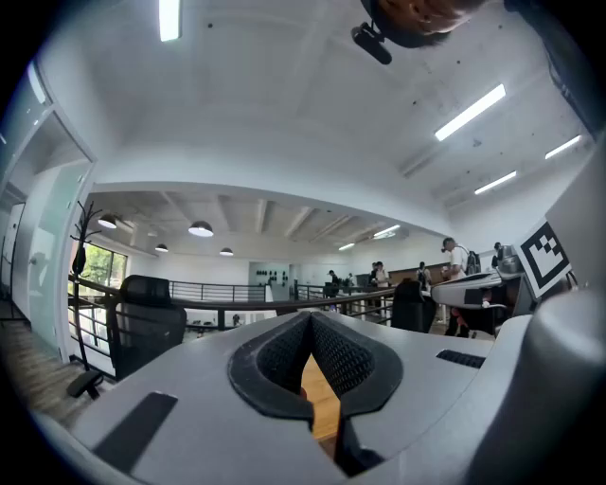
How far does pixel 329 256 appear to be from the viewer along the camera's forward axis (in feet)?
23.24

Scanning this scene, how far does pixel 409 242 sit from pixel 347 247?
9.434 feet

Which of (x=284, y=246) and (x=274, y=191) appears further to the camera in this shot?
(x=284, y=246)

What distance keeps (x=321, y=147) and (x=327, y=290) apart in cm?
425.1

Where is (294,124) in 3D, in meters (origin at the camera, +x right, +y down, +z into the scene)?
(-0.207, -2.053, 2.095)

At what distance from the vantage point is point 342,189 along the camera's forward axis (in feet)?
6.63

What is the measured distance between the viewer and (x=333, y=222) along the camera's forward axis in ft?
18.99

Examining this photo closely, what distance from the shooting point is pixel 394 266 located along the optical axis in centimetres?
547.4

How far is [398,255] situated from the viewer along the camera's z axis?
5437 millimetres

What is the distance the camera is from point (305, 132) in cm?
216.0

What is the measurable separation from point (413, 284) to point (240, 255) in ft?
21.26

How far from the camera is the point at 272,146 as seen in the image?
179.9cm

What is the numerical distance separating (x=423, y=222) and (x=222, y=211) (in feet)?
19.79

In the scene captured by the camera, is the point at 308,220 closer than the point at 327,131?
No

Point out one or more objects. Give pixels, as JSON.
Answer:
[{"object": "table", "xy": [322, 399]}]

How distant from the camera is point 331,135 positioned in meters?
2.36

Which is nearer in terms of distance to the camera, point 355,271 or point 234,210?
point 234,210

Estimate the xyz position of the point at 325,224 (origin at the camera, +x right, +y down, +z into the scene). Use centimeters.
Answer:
(81.5, -71.0, 620.1)
